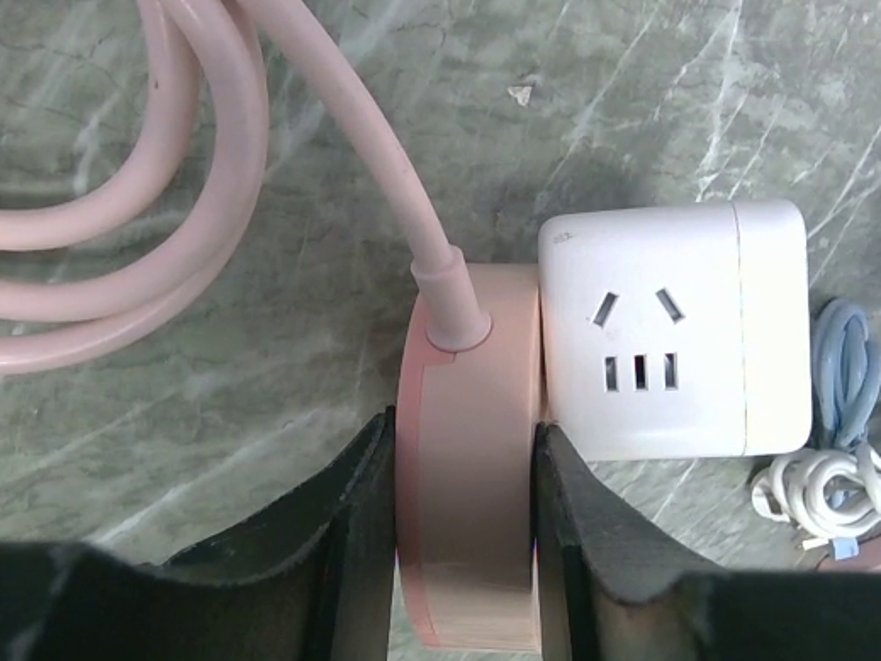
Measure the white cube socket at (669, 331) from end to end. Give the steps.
Physical size ≈ 5.8 cm
Edges: (544, 337), (809, 325)
Size in the image = √((809 - 544)² + (337 - 325)²) = 265 px
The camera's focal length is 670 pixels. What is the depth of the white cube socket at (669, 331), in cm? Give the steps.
Distance = focal length · physical size / size in the image = 670 · 5.8 / 265 = 14.7 cm
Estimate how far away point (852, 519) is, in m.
0.354
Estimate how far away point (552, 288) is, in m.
0.146
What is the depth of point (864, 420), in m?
0.365
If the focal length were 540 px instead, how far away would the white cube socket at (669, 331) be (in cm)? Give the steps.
Distance = focal length · physical size / size in the image = 540 · 5.8 / 265 = 11.8 cm
